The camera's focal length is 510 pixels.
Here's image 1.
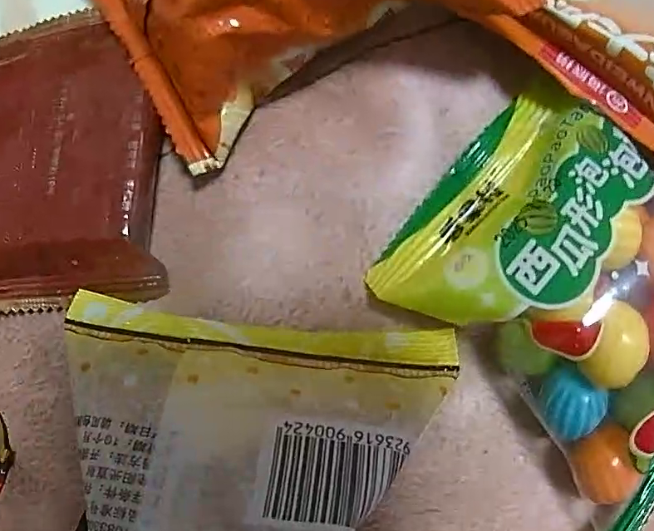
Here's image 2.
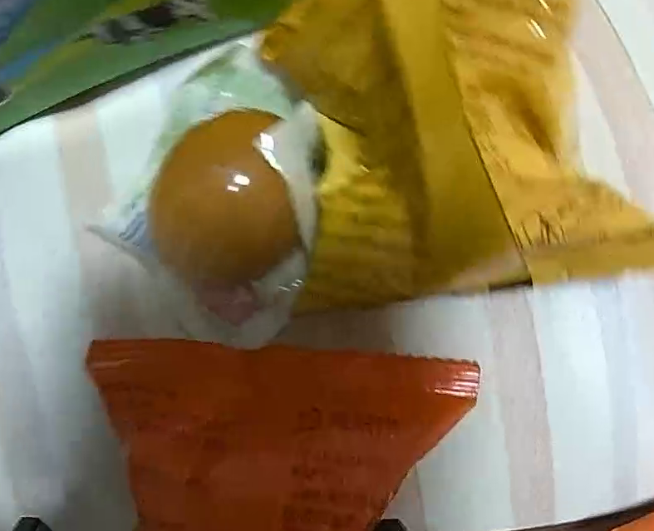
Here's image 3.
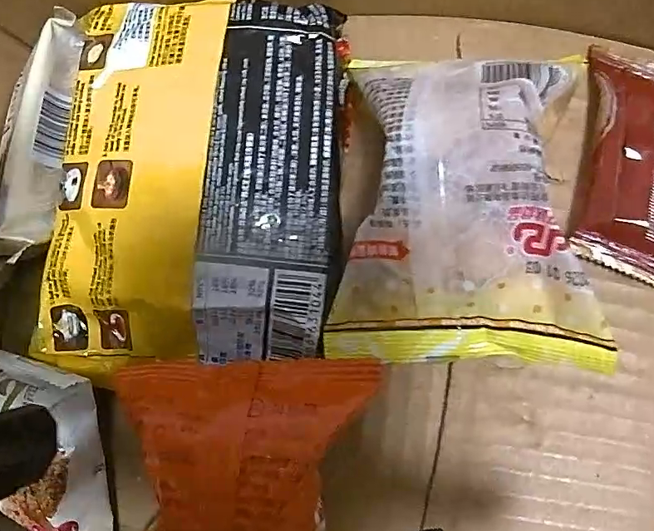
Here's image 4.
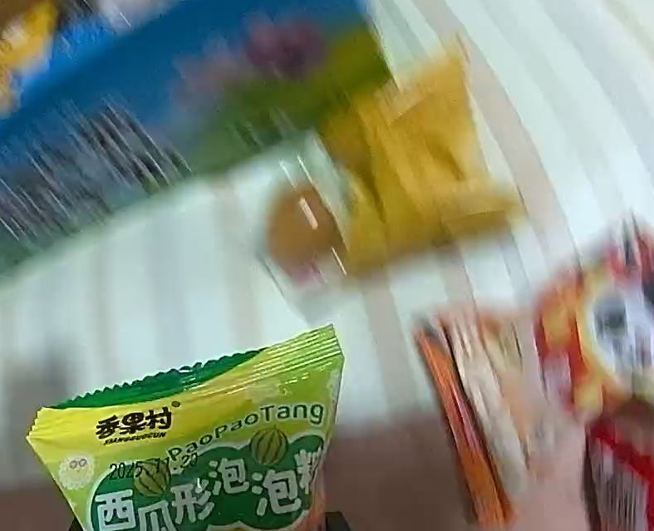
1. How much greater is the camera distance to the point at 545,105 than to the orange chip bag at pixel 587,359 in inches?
1.4
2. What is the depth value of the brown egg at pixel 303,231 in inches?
9.4
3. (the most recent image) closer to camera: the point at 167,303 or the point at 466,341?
point at 466,341
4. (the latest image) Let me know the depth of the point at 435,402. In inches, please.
7.7
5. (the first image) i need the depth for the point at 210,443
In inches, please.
3.2
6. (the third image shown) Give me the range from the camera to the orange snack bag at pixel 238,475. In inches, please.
5.3
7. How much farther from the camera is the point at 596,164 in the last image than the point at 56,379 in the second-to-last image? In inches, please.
1.8
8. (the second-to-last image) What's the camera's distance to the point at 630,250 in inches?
6.2
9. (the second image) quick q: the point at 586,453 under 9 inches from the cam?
yes
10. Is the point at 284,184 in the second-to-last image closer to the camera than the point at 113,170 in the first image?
no
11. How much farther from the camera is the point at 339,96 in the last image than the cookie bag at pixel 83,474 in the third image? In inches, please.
3.8
